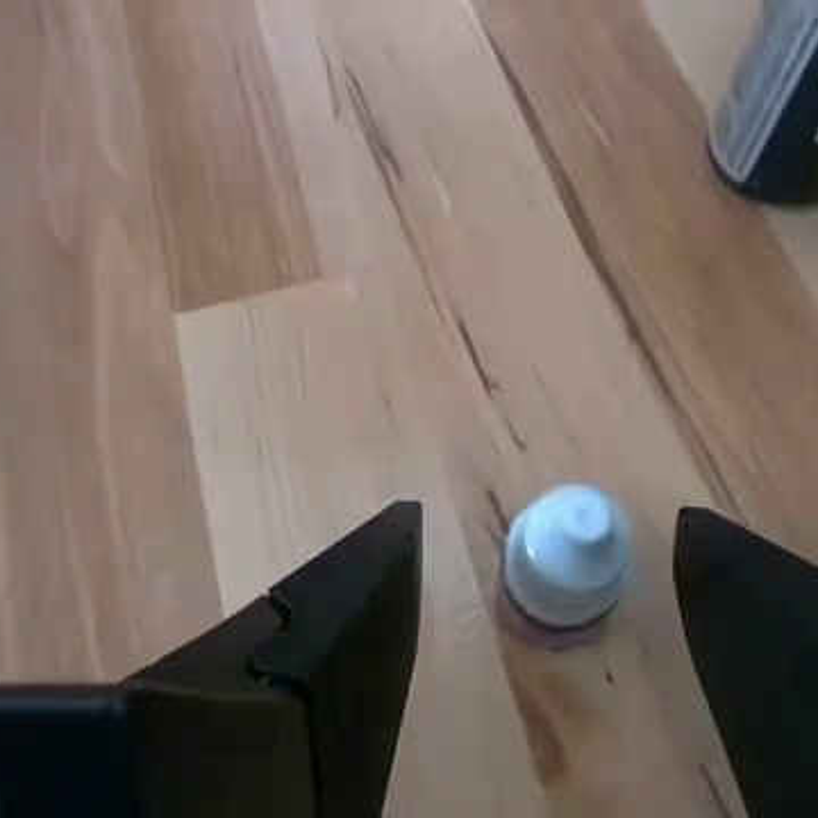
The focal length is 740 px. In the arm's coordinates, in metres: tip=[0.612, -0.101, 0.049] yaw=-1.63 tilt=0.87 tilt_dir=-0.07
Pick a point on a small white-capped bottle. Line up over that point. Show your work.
Small white-capped bottle: pixel (564, 560)
Where the gripper would land: (564, 543)
Offset right in the picture ≈ -0.001 m
Offset up in the picture ≈ -0.010 m
Picture right, in the arm's axes = (cos(yaw), sin(yaw)) = (cos(-1.63), sin(-1.63)) = (-0.059, -0.998)
Picture up, in the arm's axes = (-sin(yaw), cos(yaw)) = (0.998, -0.059)
Move = offset right × picture right + offset up × picture up = -0.001 × (-0.059, -0.998) + (-0.010) × (0.998, -0.059) = (-0.010, 0.002) m
Target = tip + move = (0.612, -0.101) + (-0.010, 0.002) = (0.602, -0.099) m
Length of the move = √((-0.010)² + 0.002²) = 0.010 m
Lined up already (within 0.02 m)? 0.010 < 0.02, so yes
